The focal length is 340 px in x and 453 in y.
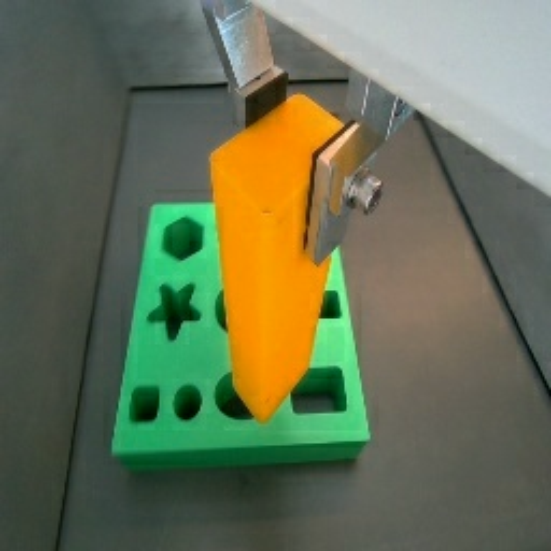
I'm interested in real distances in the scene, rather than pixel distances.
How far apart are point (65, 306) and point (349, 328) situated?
0.314 m

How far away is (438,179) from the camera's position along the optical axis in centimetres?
53.9

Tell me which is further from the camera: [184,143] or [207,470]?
[184,143]

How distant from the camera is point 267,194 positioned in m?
0.116

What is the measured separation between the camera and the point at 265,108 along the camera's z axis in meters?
0.135

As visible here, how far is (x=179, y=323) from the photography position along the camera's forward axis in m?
0.397

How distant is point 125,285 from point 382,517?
0.350 m

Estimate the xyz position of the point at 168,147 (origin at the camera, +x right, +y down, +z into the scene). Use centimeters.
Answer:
(-16.4, -16.1, 55.2)

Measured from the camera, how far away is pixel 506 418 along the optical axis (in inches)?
14.41

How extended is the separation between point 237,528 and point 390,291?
0.909 feet

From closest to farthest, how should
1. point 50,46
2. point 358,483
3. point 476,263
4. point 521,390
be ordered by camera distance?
point 358,483 → point 521,390 → point 476,263 → point 50,46

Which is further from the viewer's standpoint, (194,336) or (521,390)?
(521,390)

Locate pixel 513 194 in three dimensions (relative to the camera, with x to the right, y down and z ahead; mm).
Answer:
(338, -86, 462)

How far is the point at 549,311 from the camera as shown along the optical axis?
1.309 ft

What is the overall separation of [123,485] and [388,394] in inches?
11.14

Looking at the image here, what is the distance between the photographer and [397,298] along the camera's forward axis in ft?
1.418

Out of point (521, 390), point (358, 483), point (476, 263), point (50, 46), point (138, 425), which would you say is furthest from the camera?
point (50, 46)

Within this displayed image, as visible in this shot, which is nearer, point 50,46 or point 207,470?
point 207,470

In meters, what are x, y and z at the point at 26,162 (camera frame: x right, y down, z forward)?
(-0.288, -0.103, 0.397)

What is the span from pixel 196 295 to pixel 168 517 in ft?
0.535

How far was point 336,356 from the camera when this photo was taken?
1.112 feet

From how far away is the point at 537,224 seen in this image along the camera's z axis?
43.1 cm

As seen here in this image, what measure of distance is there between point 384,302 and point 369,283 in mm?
27
